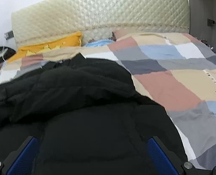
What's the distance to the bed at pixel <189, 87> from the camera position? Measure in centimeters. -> roughly 44.5 cm
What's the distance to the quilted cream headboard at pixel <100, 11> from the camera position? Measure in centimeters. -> roughly 98.5 cm
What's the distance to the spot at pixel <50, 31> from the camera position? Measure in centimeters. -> roughly 102.8 cm
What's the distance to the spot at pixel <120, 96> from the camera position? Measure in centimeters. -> roughly 32.4 cm
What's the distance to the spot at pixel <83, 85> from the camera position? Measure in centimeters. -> roughly 29.4 cm
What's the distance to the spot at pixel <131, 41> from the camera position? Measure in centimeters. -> roughly 82.4 cm
